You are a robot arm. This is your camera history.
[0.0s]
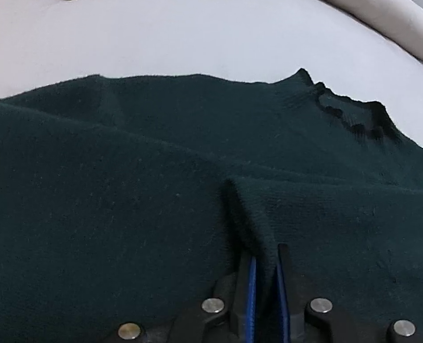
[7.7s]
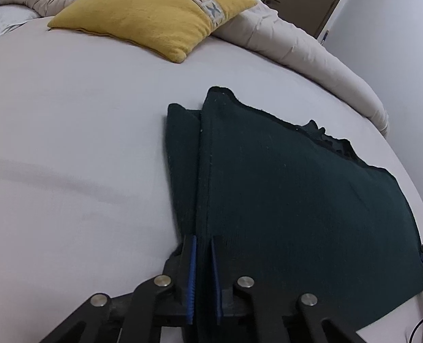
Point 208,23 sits 14 inches from the camera.
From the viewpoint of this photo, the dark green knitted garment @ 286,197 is 6 inches away.
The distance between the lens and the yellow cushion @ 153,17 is 12 inches.
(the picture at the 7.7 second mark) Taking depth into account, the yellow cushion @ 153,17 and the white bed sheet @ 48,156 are 13 inches apart.
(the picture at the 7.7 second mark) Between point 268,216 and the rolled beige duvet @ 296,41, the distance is 26 inches.
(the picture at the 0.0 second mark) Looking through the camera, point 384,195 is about 6 inches away.
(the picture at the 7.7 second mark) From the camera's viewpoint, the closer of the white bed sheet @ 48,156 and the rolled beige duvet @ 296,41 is the white bed sheet.
